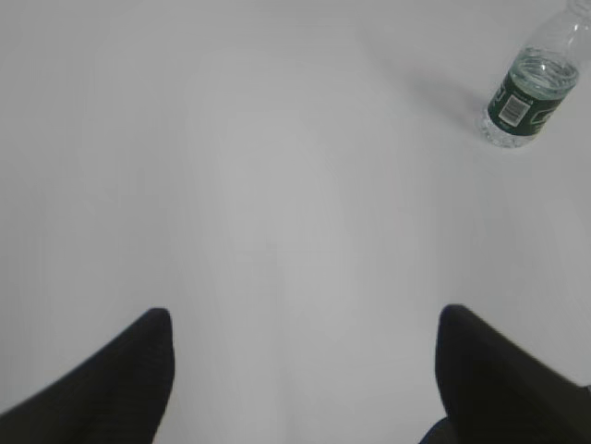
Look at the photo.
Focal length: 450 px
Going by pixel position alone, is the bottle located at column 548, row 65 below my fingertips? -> No.
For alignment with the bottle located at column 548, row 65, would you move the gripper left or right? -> Right.
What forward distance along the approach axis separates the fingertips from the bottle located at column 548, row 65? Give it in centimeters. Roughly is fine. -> About 34 centimeters.
